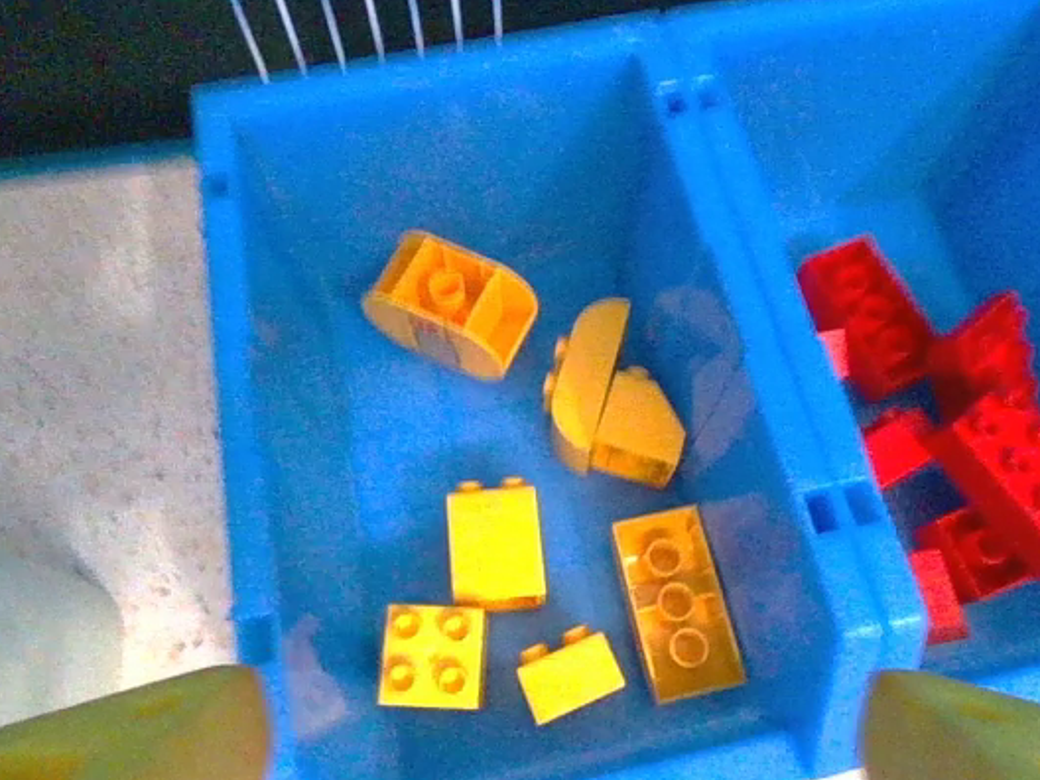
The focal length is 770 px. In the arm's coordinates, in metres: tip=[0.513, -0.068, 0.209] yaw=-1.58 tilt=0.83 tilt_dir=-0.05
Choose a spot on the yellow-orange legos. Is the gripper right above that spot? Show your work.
Yellow-orange legos: pixel (678, 599)
Where the gripper would land: (539, 715)
Offset right in the image ≈ 0.049 m
Offset up in the image ≈ 0.039 m
Image right, in the arm's axes = (cos(yaw), sin(yaw)) = (cos(-1.58), sin(-1.58)) = (-0.009, -1.000)
Image up, in the arm's axes = (-sin(yaw), cos(yaw)) = (1.000, -0.009)
Move = offset right * image right + offset up * image up = 0.049 * (-0.009, -1.000) + 0.039 * (1.000, -0.009) = (0.039, -0.049) m
Goal = tip + move = (0.513, -0.068) + (0.039, -0.049) = (0.552, -0.117) m
Distance to move = sqrt(0.039^2 + (-0.049)^2) = 0.063 m
Lined up (within 0.02 m)? 0.063 >= 0.02, so no
